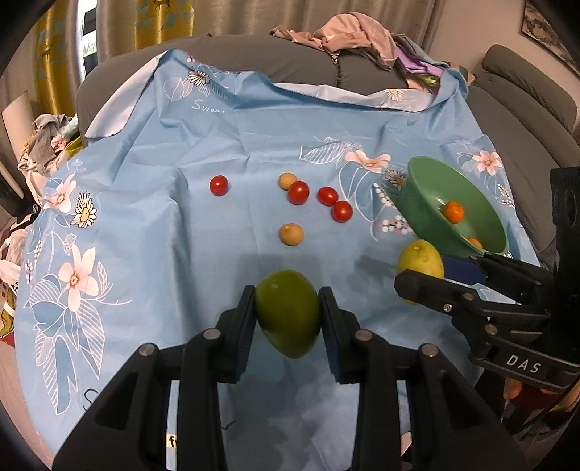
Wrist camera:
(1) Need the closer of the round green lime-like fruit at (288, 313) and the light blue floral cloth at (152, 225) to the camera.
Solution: the round green lime-like fruit
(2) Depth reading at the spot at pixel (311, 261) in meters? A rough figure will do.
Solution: 0.25 meters
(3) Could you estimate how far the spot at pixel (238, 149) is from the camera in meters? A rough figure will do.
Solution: 0.32 meters
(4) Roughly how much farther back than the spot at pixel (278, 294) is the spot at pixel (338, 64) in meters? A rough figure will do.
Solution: 0.42 meters
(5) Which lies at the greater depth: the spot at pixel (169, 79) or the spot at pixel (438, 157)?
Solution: the spot at pixel (438, 157)
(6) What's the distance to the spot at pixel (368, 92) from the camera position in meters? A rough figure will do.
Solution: 0.55 meters
